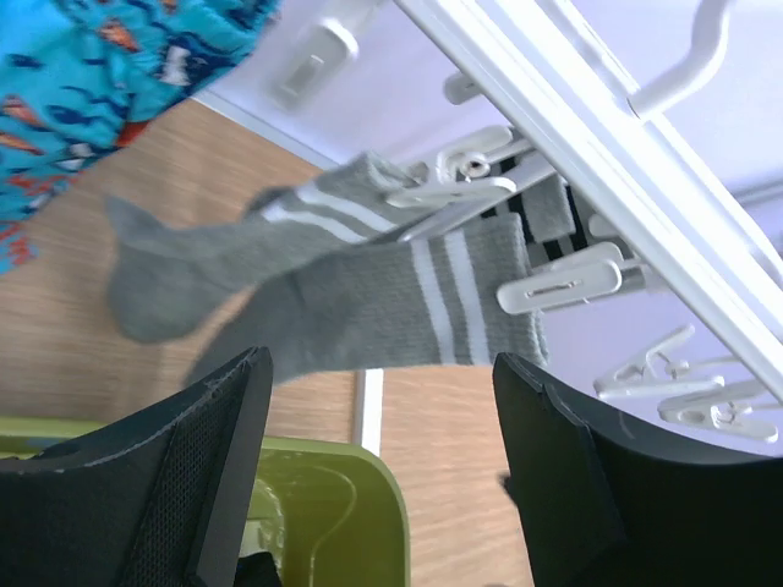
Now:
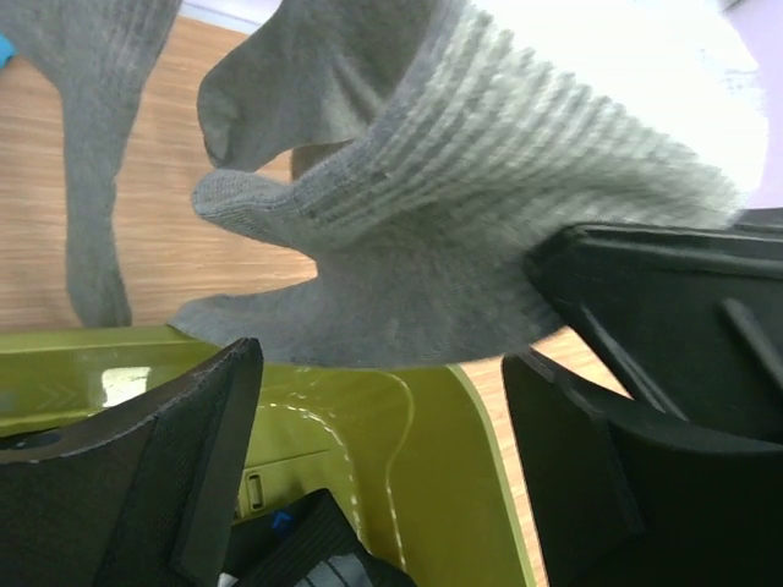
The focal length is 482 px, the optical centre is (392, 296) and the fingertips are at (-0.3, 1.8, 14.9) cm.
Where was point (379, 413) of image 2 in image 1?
[324, 502]
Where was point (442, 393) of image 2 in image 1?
[379, 500]
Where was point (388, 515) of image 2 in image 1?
[306, 581]
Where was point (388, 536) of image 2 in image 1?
out of view
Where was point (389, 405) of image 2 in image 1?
[334, 498]
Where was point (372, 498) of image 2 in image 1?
[295, 564]
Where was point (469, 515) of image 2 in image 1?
out of view
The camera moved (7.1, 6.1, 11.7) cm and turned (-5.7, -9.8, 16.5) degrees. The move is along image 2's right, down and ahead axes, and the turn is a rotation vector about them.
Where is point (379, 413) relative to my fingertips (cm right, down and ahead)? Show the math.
Match in image 1: (324, 502)
Lens distortion: small
Without the rotation = (324, 502) rotated by (5.7, 9.8, -16.5) degrees = (459, 447)
Disparity in x = 459 − 379 = 80 px
Pixels from centre = 459 − 392 = 67 px
Depth = (focal length × move right − pixels from centre × move ahead) / disparity = (482 × 7.1 − 67 × 11.7) / 80 = (3422.2 − 783.9) / 80 = 2638.3 / 80 = 33.0 cm
Right of the camera = (x − centre x) × depth / focal length = (379 − 392) × 33.0 / 482 = -0.9 cm
Down from the camera = (y − centre y) × depth / focal length = (413 − 296) × 33.0 / 482 = 8.0 cm
Offset = (right, down, depth) − fingertips = (-0.9, 8.0, 33.0) − (-0.3, 1.8, 14.9) = (-0.6, 6.2, 18.1) cm
If I closed now, would that point be between the fingertips? no
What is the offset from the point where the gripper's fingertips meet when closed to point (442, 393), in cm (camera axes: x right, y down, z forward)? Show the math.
Match in image 1: (379, 500)
Lens distortion: small
Without the rotation = (379, 500) rotated by (5.7, 9.8, -16.5) degrees = (511, 433)
Disparity in x = 511 − 442 = 69 px
Pixels from centre = 511 − 392 = 119 px
Depth = (focal length × move right − pixels from centre × move ahead) / disparity = (482 × 7.1 − 119 × 11.7) / 69 = (3422.2 − 1392.3) / 69 = 2029.9 / 69 = 29.4 cm
Right of the camera = (x − centre x) × depth / focal length = (442 − 392) × 29.4 / 482 = 3.0 cm
Down from the camera = (y − centre y) × depth / focal length = (393 − 296) × 29.4 / 482 = 5.9 cm
Offset = (right, down, depth) − fingertips = (3.0, 5.9, 29.4) − (-0.3, 1.8, 14.9) = (3.3, 4.1, 14.5) cm
If I closed now, would that point be between the fingertips? no
